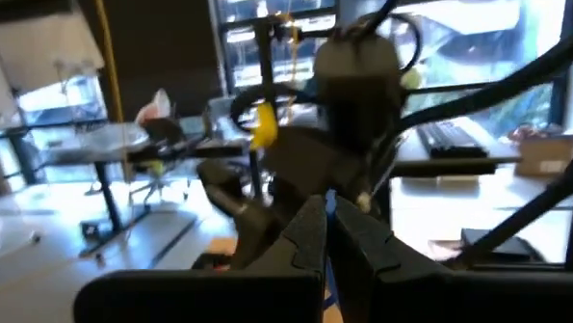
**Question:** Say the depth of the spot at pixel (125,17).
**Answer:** About 3.37 m.

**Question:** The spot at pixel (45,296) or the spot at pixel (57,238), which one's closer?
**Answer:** The spot at pixel (45,296) is in front.

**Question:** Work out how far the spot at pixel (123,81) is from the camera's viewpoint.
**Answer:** Approximately 3.59 m.

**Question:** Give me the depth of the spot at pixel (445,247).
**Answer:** The spot at pixel (445,247) sits about 0.71 m away.

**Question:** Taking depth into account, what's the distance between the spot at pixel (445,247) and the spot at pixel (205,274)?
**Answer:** Around 0.79 m.

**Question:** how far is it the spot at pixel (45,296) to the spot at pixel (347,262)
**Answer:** roughly 2.74 m

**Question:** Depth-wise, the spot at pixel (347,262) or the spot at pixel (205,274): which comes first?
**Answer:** Closer: the spot at pixel (205,274)

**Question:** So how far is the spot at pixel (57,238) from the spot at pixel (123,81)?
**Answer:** Approximately 1.79 m.

